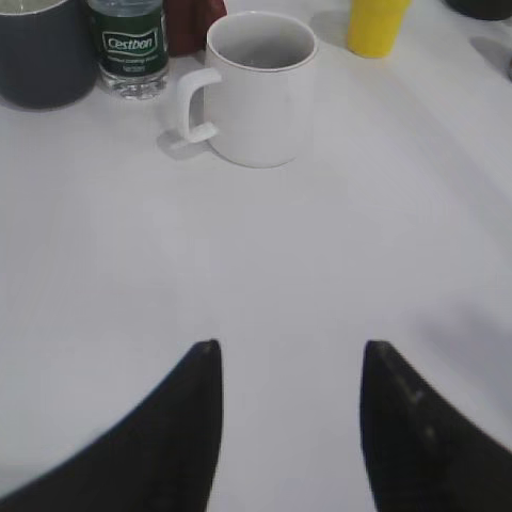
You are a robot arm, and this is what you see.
Vertically, in the gripper's view, how far is the black mug seen at x=36, y=59 from the jaws' center line in cm? Roughly is fine. Answer: 6 up
For alignment with the black mug seen at x=36, y=59, is a rightward move of the end effector required? Answer: No
The handle seen at x=200, y=79, left of the hand or right of it? Answer: left
